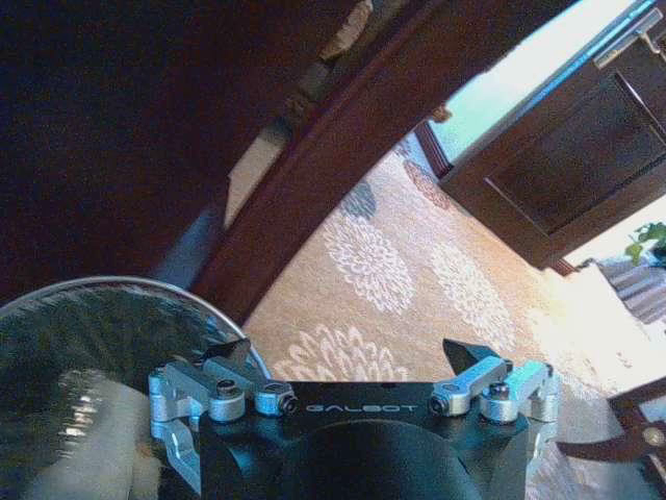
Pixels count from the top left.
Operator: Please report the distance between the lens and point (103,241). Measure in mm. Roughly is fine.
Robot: 549
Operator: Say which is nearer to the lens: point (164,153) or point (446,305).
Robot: point (164,153)
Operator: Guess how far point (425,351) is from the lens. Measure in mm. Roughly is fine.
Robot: 1017
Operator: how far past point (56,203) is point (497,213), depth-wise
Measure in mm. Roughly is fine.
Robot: 1471
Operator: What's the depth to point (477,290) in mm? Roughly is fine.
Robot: 1490
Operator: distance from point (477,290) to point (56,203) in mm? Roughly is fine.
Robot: 1329
